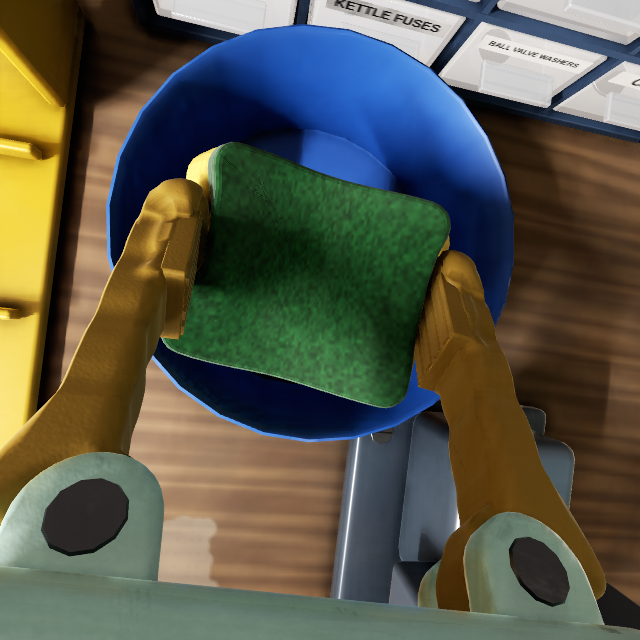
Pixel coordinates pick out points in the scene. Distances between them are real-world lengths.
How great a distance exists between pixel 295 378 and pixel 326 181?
0.064 metres

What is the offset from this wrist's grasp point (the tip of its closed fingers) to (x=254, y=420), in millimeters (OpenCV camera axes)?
(-26, 60, 37)

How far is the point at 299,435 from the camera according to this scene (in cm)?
17.1

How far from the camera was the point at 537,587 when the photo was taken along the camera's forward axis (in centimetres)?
6.0

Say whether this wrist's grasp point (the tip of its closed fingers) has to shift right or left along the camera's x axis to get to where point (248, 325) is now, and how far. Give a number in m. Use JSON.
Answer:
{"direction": "left", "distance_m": 0.022}

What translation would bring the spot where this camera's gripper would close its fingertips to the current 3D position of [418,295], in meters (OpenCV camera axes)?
(0.030, 0.012, -0.009)

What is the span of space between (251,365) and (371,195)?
6.6cm

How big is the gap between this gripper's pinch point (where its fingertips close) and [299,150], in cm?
12.8

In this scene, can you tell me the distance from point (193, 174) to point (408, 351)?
0.284 ft

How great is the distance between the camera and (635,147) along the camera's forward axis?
0.281 meters

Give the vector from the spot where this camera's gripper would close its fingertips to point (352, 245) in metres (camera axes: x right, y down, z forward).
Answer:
(0.011, -0.004, -0.004)

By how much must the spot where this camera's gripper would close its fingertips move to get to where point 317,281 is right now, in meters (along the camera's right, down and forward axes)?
(0.000, 0.007, -0.001)

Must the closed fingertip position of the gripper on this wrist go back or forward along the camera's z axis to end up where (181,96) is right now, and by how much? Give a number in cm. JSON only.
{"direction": "forward", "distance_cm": 3.5}

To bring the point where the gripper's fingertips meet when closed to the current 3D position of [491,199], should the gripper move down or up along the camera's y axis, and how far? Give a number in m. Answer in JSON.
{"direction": "up", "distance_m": 0.036}

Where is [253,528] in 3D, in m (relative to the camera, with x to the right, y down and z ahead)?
(-0.038, 0.118, 0.238)

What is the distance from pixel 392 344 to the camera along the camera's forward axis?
0.424ft

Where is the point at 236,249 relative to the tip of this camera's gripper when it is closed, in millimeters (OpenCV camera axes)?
(-23, -1, -11)

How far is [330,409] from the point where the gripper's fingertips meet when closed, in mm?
91

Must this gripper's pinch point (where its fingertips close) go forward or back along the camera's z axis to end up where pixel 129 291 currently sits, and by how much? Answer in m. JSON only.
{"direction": "back", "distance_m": 0.048}

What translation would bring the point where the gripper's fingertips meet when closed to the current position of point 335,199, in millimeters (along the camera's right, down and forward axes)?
(6, -18, -4)
